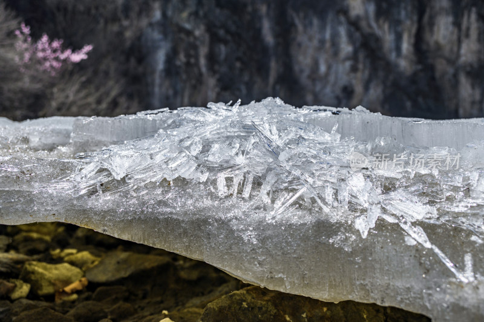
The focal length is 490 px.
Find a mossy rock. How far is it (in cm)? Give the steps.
Position in the image: (49, 276)
Opposite edges: (20, 277), (83, 275)
Size in the image = √((83 − 20)² + (277 − 275)²) = 63 px
True size ≈ 12.9 cm
Distance = focal length × true size ÷ size in the image = 490 × 12.9 ÷ 63 = 100.3 cm
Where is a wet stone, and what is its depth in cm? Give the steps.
Position in the image: (123, 266)
Opposite edges: (86, 273), (169, 259)
Size in the image = √((169 − 86)² + (273 − 259)²) = 84 px
True size ≈ 18.1 cm
Distance = focal length × true size ÷ size in the image = 490 × 18.1 ÷ 84 = 105.6 cm
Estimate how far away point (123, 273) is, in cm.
102.9
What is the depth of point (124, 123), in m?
0.883
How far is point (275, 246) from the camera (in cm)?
65.5
